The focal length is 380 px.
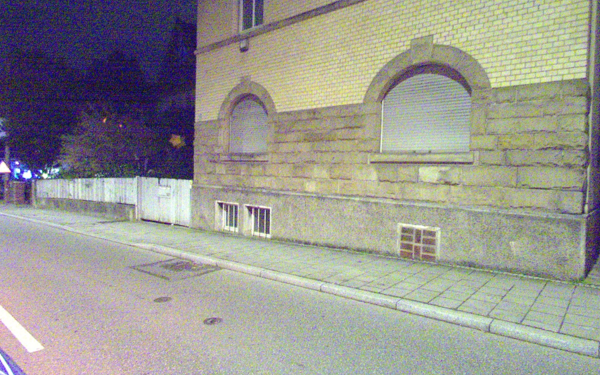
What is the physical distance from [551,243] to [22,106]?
1294 inches

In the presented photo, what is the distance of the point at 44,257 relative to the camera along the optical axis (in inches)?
299

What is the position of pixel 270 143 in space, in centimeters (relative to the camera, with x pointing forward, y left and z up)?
(883, 71, 100)

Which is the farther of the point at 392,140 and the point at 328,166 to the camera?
the point at 328,166

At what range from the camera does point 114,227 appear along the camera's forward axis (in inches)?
477

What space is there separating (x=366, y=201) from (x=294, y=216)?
1872 millimetres

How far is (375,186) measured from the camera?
6948 mm

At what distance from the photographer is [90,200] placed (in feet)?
53.2

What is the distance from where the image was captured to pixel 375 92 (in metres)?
6.90

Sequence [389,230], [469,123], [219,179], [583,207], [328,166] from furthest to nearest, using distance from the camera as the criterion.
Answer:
1. [219,179]
2. [328,166]
3. [389,230]
4. [469,123]
5. [583,207]

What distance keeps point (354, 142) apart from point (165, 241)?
5.07m

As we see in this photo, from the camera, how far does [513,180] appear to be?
17.9 feet

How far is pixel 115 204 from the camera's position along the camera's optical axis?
1447 cm

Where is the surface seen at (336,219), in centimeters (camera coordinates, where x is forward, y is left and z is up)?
(749, -73, -61)

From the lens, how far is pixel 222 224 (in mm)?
10339

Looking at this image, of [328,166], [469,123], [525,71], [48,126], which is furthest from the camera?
[48,126]

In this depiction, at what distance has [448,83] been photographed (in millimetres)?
6246

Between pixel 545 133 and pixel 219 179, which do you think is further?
pixel 219 179

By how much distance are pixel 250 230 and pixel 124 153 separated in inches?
400

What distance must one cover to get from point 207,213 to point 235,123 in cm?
258

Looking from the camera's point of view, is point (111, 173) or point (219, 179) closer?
point (219, 179)

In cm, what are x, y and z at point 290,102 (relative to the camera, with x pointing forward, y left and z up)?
(839, 21, 186)

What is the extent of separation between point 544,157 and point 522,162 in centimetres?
27
